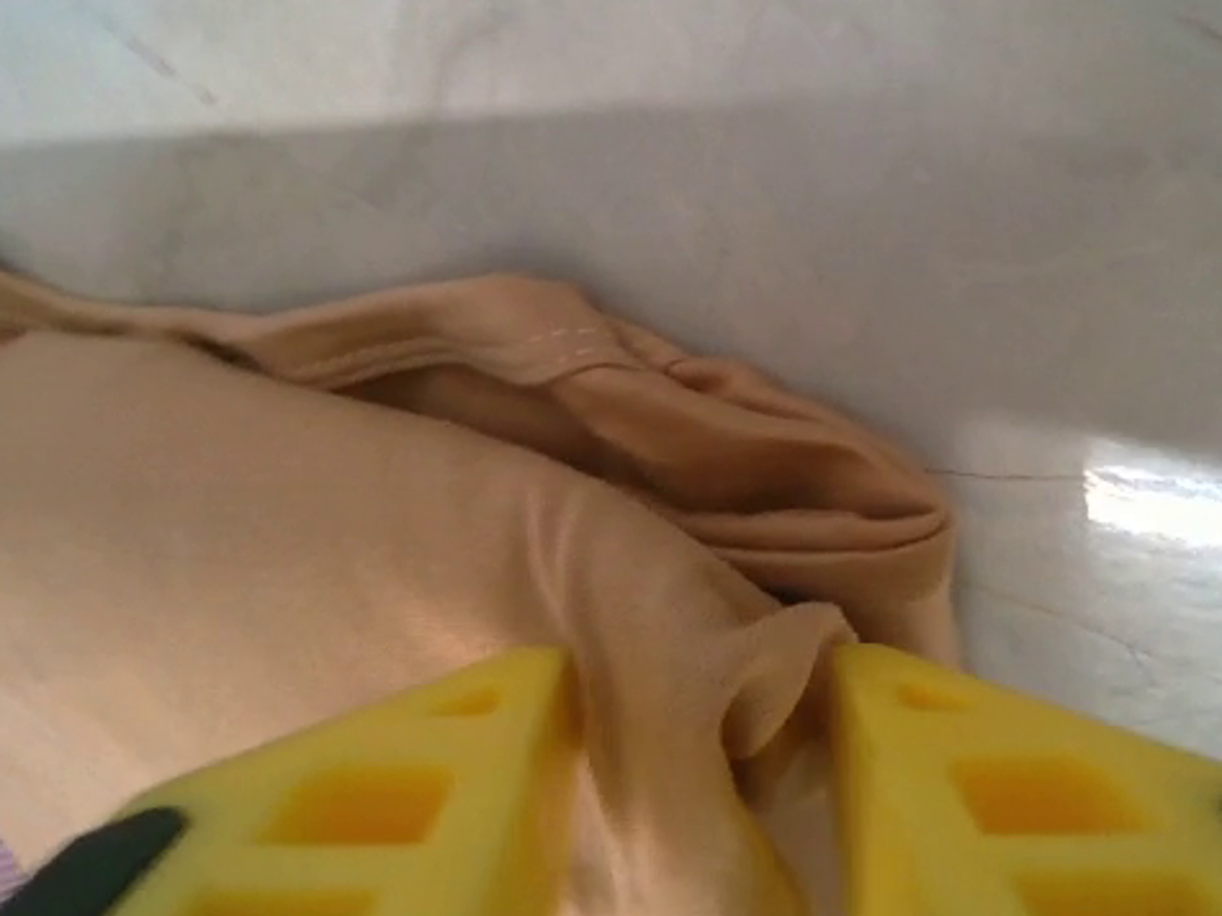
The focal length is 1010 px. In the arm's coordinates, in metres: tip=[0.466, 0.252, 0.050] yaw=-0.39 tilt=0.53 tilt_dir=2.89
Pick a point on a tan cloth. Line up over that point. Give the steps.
Tan cloth: pixel (173, 533)
Where the gripper would land: (696, 698)
Error right in the picture ≈ -0.074 m
Error up in the picture ≈ -0.010 m (measured in the arm's xy plane; from this camera angle, the point appears above the landing spot)
Picture right, in the arm's axes = (cos(yaw), sin(yaw)) = (cos(-0.39), sin(-0.39)) = (0.925, -0.380)
Picture up, in the arm's axes = (-sin(yaw), cos(yaw)) = (0.380, 0.925)
Move = error right × picture right + error up × picture up = -0.074 × (0.925, -0.380) + (-0.010) × (0.380, 0.925) = (-0.072, 0.019) m
Goal = tip + move = (0.466, 0.252) + (-0.072, 0.019) = (0.394, 0.271) m
Distance to move = √((-0.072)² + 0.019²) = 0.074 m
Already lined up (within 0.02 m)? 0.074 ≥ 0.02, so no
